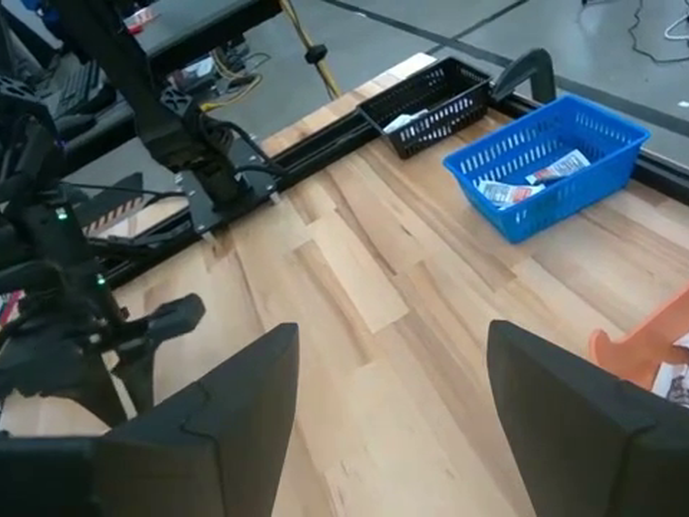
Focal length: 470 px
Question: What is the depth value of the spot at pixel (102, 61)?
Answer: 49.3cm

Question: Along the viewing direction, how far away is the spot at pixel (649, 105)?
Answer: 178.6cm

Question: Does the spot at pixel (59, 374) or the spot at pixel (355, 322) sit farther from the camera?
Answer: the spot at pixel (355, 322)

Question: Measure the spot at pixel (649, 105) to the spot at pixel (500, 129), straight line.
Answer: 173.0cm

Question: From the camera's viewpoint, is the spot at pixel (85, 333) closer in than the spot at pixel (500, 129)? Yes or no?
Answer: yes

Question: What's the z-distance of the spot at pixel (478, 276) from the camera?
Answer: 43.3cm

